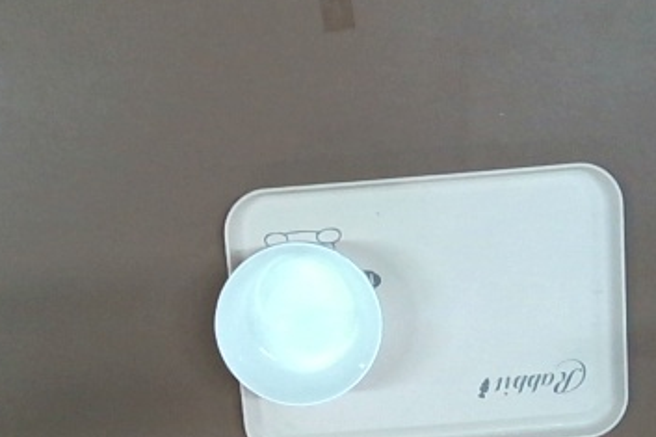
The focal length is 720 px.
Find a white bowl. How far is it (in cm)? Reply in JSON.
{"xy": [298, 328], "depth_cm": 55.2}
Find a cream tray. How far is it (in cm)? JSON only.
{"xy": [517, 261], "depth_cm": 56.1}
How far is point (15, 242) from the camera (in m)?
0.564
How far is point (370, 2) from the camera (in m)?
0.537
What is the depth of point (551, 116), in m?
0.547
